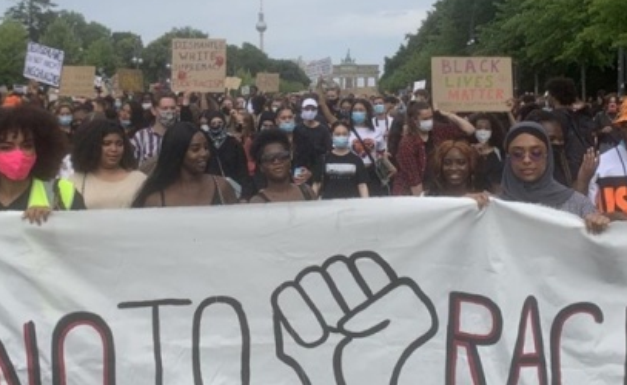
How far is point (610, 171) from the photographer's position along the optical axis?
5247 millimetres

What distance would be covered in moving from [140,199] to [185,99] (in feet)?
39.0

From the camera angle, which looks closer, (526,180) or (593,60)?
(526,180)

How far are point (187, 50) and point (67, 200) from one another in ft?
33.9

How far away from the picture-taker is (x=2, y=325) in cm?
383

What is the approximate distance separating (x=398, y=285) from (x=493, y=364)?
44 cm

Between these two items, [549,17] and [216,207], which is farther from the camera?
[549,17]

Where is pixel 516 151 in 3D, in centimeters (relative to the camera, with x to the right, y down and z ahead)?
(80, -16, 424)

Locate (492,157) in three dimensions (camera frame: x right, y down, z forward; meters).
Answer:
(1.25, -0.24, 7.54)

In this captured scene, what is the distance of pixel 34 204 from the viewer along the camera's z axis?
180 inches

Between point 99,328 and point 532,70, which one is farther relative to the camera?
point 532,70

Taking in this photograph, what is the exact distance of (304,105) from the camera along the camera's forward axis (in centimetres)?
1123

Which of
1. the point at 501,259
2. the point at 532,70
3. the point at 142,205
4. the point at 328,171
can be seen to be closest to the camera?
the point at 501,259

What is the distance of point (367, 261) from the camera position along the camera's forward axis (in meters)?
3.89

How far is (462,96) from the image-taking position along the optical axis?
33.3 feet

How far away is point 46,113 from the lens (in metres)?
4.87

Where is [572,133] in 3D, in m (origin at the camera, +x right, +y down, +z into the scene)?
(1.93, -0.44, 8.01)

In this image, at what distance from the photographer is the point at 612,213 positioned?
4.88 m

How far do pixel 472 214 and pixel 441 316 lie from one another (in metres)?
0.38

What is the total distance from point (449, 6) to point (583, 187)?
2212 inches

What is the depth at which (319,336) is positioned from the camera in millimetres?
3856

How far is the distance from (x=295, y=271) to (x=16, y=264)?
1.00m

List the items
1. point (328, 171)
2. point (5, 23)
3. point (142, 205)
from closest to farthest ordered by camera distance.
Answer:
point (142, 205)
point (328, 171)
point (5, 23)
